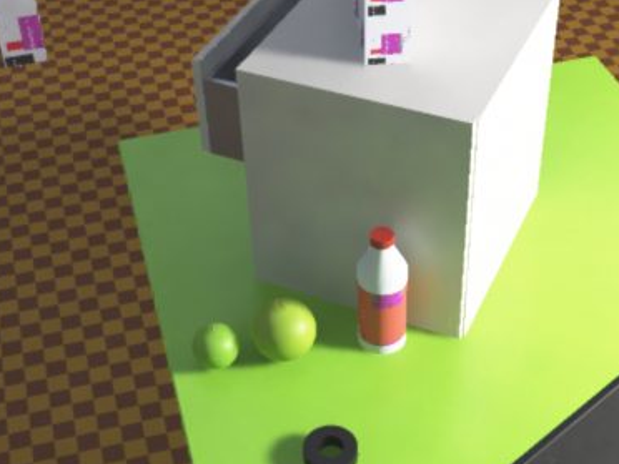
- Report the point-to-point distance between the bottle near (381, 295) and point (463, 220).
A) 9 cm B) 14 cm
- B) 14 cm
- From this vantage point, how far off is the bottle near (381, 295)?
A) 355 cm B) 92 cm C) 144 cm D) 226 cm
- C) 144 cm
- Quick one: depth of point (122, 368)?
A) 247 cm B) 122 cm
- A) 247 cm
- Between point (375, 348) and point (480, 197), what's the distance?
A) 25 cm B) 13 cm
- A) 25 cm
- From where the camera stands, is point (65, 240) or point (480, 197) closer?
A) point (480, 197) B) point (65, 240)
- A) point (480, 197)
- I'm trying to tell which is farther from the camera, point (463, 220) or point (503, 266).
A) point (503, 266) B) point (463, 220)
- A) point (503, 266)
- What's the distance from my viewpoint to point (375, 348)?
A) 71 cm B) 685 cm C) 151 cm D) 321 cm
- C) 151 cm
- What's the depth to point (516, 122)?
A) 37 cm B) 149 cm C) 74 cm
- B) 149 cm
